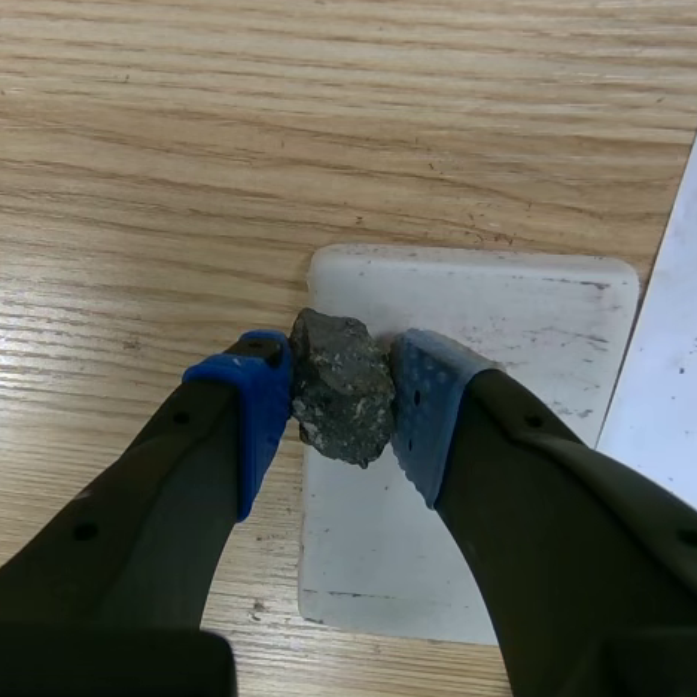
the rough grey mineral chunk at <341, 386> width: 2.3 cm.
depth reading for the white paper sheet at <682, 423>: 13.1 cm.
the white paper sheet at <682, 423> to the rough grey mineral chunk at <341, 386> straight line: 7.8 cm.
the rough grey mineral chunk at <341, 386> distance from viewpoint: 12.8 cm.
